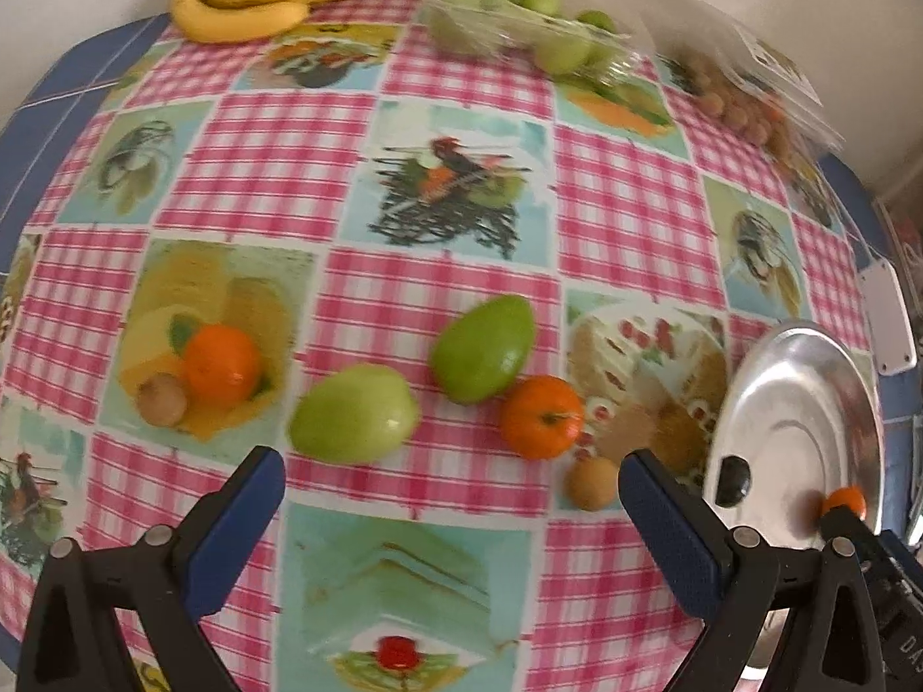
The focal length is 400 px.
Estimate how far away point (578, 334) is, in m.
0.20
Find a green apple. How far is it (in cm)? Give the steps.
Position in the image: (363, 409)
Edge pixels: (330, 376), (373, 461)
Size in the image = √((373 - 330)² + (461 - 376)²) = 95 px
Actual size ≈ 3.7 cm
Depth = focal length × actual size / size in the image = 400 × 3.7 / 95 = 15.6 cm
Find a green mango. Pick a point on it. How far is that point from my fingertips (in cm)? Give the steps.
Where the fingertips would meet: pixel (447, 435), depth ≈ 13.1 cm
Green mango: pixel (479, 353), depth ≈ 16.0 cm
Forward = object depth - fingertip depth = 16.0 - 13.1 = 2.9 cm
Right of the fingertips ≈ 1.3 cm
Down from the fingertips ≈ -2.6 cm
Total distance = √(forward² + right² + down²) = √(2.9² + 1.3² + (-2.6)²) = 4.1 cm
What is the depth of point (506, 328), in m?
0.17
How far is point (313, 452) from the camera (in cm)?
14.7
